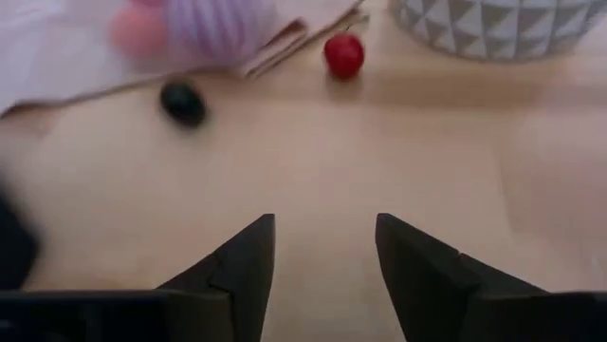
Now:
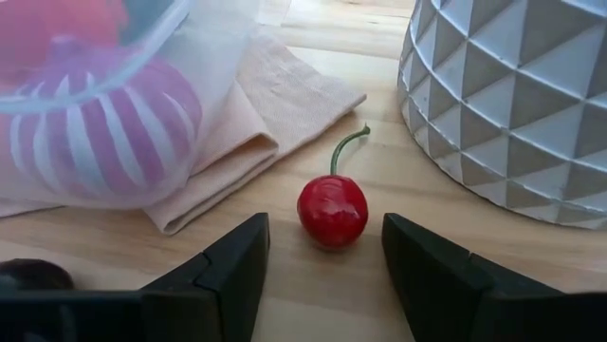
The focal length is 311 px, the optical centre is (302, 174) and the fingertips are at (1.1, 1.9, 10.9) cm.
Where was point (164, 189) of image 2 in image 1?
[243, 53]
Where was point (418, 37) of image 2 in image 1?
out of view
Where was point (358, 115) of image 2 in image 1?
[360, 11]
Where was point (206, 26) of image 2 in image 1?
out of view
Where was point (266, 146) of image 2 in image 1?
[301, 29]
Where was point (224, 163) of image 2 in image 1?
[275, 42]
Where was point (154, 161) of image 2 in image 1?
[241, 32]
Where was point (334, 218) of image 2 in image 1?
[344, 57]
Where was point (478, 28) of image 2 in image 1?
out of view
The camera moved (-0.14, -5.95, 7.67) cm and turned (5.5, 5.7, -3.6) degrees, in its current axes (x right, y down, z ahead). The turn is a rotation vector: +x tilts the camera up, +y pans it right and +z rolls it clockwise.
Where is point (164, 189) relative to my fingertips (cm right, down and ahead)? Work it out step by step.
In image 1: (243, 53)
Lens distortion: small
With the camera's turn undone = (243, 53) rotated by (-5.5, -5.7, 3.6) degrees = (220, 80)
Parallax in y = 80 - 189 = -109 px
Pixels from centre = 80 - 174 = -94 px
Depth = (focal length * move down - pixels from centre * move ahead) / parallax = (311 * (-5.95) - (-94) * 7.67) / (-109) = (-1850.45 - (-720.98)) / (-109) = -1129.47 / (-109) = 10.4 cm
Right of the camera = (x - centre x) * depth / focal length = (164 - 302) * 10.4 / 311 = -4.6 cm
Down from the camera = (y - centre y) * depth / focal length = (189 - 174) * 10.4 / 311 = 0.5 cm
Offset = (right, down, depth) - fingertips = (-4.6, 0.5, 10.4) - (1.1, 1.9, 10.9) = (-5.7, -1.4, -0.5) cm
If I closed now, would that point be between the fingertips? no
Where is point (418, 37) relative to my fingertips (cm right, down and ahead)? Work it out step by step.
In image 1: out of view, so can't triangulate
Depth by eye ~ 12.3 cm
Right of the camera = (x - centre x) * depth / focal length = (418 - 302) * 12.3 / 311 = 4.6 cm
Down from the camera = (y - centre y) * depth / focal length = (37 - 174) * 12.3 / 311 = -5.4 cm
Offset = (right, down, depth) - fingertips = (4.6, -5.4, 12.3) - (1.1, 1.9, 10.9) = (3.5, -7.3, 1.4) cm
If I closed now, would that point be between the fingertips? no
